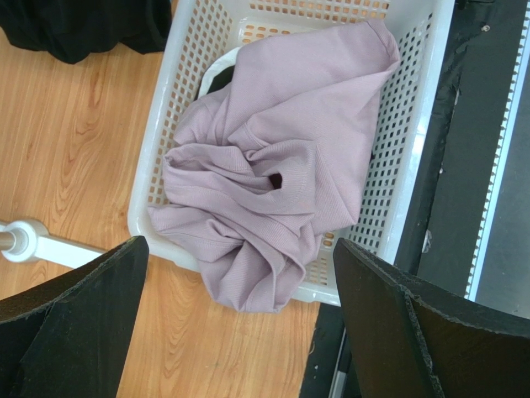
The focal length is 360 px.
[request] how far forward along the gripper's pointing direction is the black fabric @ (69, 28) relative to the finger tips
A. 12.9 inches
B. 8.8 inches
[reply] A
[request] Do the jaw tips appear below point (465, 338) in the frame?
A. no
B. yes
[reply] A
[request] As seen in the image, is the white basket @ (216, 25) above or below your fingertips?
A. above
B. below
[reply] A
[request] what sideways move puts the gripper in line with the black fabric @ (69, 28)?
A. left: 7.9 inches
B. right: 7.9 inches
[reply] A
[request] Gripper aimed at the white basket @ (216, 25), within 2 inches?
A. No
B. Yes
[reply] A
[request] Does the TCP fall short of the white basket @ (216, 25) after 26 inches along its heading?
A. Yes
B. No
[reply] B
